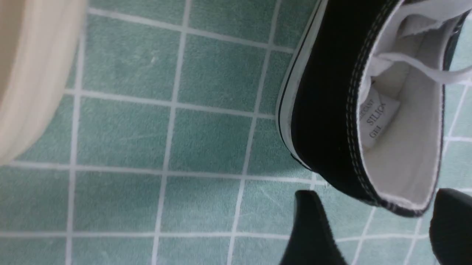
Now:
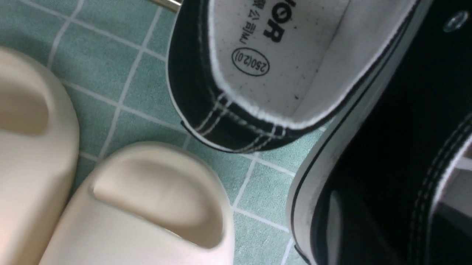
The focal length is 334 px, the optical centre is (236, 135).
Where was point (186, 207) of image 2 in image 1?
out of view
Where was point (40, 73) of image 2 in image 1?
out of view
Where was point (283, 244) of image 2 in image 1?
out of view
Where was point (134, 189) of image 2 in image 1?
out of view
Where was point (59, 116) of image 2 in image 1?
out of view
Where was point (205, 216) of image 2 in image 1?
out of view
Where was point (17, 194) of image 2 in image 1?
out of view
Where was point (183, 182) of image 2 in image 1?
out of view
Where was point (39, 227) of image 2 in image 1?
out of view
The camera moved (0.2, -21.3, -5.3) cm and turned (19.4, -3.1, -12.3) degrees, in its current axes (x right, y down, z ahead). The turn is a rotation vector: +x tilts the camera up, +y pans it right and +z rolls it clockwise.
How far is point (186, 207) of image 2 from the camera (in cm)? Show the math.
Match in image 1: out of view, so can't triangulate
Depth ≈ 21.2 cm
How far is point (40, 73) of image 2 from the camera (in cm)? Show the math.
Match in image 1: out of view, so can't triangulate
Depth ≈ 18.8 cm
